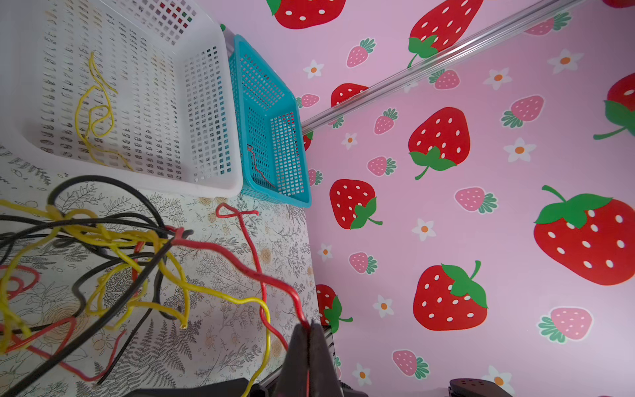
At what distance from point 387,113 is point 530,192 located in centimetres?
45.0

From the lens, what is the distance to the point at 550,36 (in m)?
0.589

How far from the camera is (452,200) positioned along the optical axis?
643 mm

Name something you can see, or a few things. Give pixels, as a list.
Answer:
- red cable (237,261)

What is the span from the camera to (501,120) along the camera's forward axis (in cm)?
61.3

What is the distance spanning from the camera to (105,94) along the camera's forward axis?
319mm

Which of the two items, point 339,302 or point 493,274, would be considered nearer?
point 493,274

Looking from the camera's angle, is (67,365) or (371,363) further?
(371,363)

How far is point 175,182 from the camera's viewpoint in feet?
0.932

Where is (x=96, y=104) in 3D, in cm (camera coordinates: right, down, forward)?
(-29.9, -13.8, 31.4)

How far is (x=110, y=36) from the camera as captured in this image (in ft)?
1.157

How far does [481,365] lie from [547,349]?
0.468 ft

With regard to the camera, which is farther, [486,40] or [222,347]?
[486,40]

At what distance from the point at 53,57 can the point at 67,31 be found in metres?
0.050

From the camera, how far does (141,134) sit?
1.175 feet

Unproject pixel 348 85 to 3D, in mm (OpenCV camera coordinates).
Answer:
(140, -399, 772)

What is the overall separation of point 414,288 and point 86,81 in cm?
81.8

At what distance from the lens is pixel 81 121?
295 millimetres
